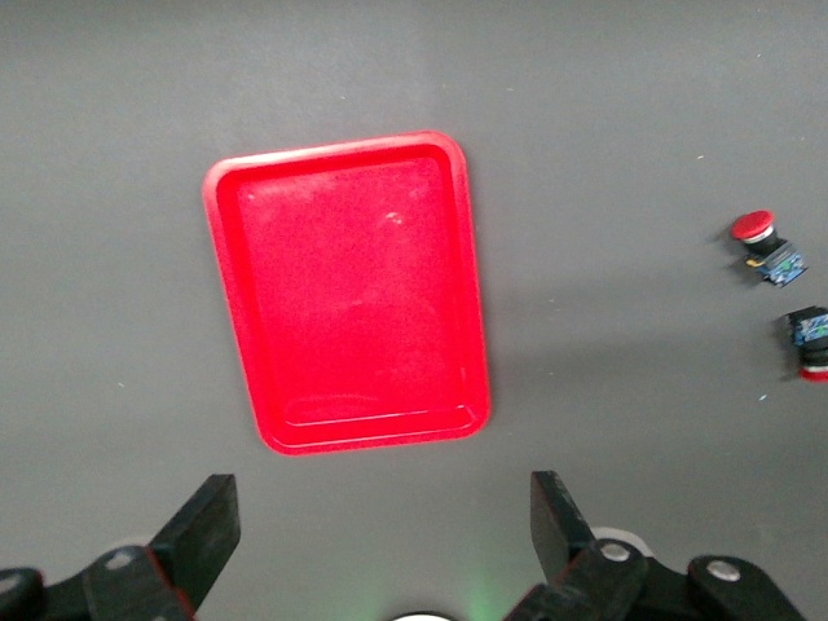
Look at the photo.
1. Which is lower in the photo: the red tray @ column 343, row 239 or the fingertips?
the fingertips
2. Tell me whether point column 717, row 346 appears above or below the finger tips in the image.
above
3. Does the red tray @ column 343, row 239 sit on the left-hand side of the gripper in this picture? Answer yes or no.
yes
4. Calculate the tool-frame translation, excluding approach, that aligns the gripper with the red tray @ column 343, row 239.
left: 7.0 cm / up: 11.1 cm
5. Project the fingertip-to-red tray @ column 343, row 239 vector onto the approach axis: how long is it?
38.6 cm
